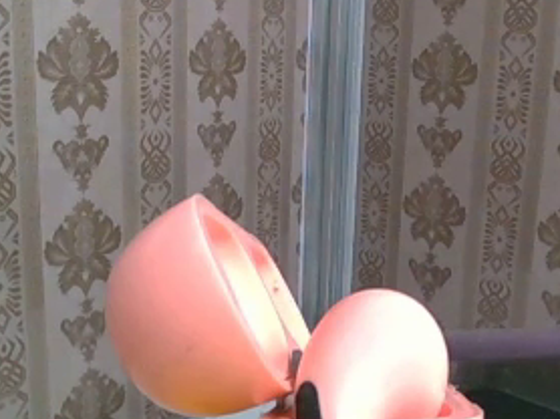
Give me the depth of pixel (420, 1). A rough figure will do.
29 inches
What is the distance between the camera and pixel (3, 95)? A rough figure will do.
21 inches
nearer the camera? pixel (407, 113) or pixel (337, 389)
Pixel (337, 389)
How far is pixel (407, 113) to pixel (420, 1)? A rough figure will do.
4 inches
